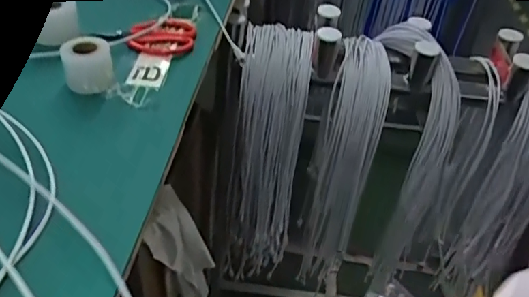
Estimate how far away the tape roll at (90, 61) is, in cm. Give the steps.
Opposite edges: (86, 36), (86, 94)
Real size: about 5.9 cm
Size in the image = 94 - 36 = 58 px
Focal length: about 510 px
Depth = focal length * real size / size in the image = 510 * 5.9 / 58 = 51.9 cm
